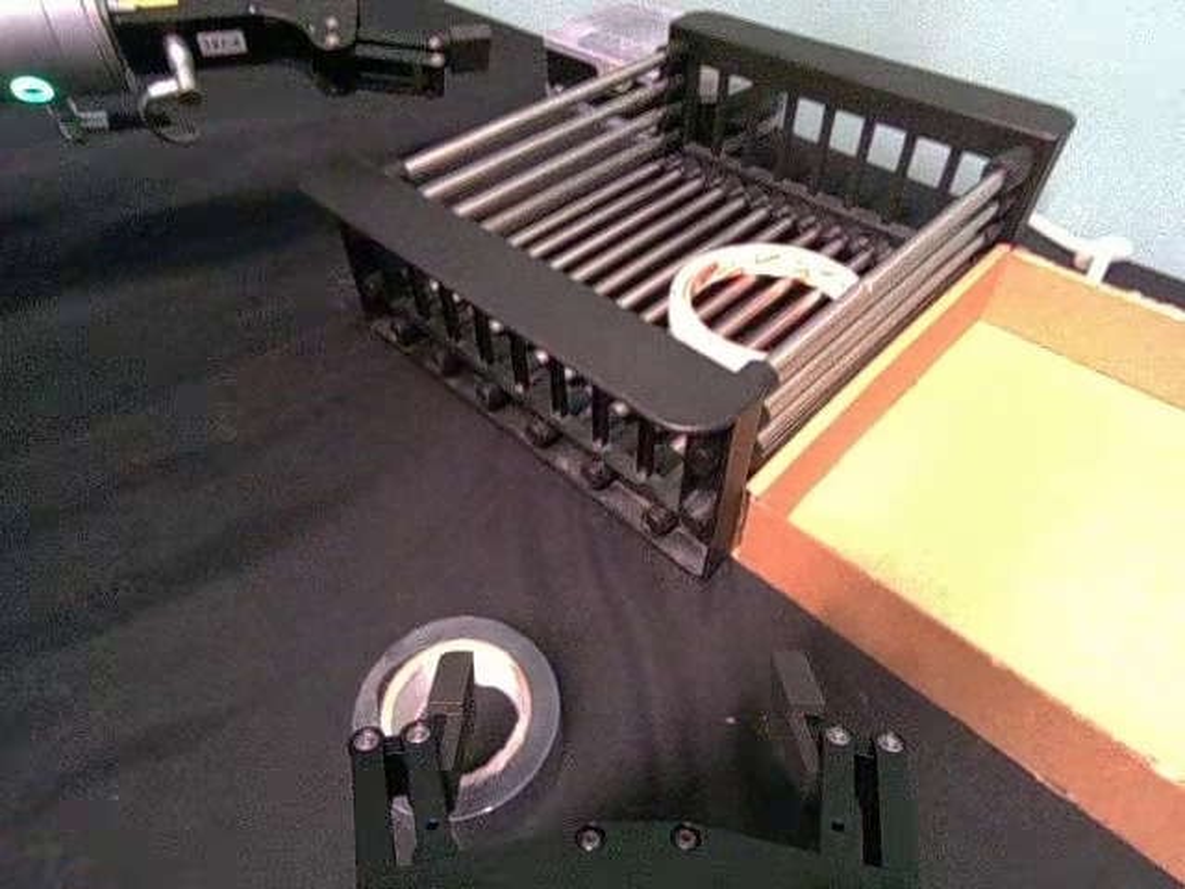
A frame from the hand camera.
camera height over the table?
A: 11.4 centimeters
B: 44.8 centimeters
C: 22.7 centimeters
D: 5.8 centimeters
C

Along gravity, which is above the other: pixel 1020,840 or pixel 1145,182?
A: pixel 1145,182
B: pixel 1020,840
A

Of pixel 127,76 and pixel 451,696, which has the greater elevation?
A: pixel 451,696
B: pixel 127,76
B

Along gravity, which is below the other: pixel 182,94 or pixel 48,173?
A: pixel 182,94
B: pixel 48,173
B

